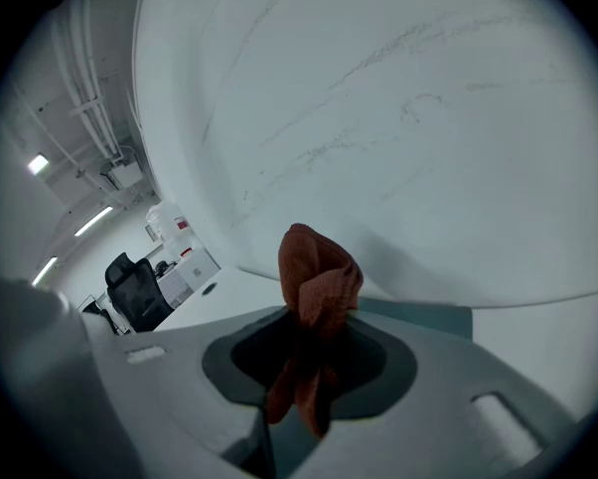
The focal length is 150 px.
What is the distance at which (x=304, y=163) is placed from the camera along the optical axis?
0.420 feet

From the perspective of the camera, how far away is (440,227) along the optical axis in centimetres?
8.2

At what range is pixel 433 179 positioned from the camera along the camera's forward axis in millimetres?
71

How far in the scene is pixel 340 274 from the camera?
0.096m

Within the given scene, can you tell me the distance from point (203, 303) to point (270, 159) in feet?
1.528

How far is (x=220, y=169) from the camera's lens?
235 mm

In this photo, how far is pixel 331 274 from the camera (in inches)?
3.81

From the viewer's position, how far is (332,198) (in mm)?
131

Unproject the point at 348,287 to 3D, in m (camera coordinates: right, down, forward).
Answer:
(0.031, 0.031, 0.090)

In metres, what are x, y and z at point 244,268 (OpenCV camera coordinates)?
(-0.184, 0.100, 0.493)

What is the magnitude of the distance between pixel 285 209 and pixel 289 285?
104 mm

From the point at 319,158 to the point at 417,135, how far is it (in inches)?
2.98

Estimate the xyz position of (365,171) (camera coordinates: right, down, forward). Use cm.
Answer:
(4.8, -5.0, 9.9)

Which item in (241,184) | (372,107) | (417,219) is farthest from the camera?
(241,184)

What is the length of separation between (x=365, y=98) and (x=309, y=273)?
0.126 m

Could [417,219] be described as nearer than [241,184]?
Yes

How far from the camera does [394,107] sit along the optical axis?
0.202 feet

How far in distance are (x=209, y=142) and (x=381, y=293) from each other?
13.49 inches

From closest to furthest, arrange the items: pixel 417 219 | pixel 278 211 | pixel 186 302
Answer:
pixel 417 219, pixel 278 211, pixel 186 302

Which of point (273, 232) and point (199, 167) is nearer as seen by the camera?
point (273, 232)

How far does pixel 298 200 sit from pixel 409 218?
0.356ft

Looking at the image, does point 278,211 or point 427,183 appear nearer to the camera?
point 427,183

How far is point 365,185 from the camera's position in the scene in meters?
0.105
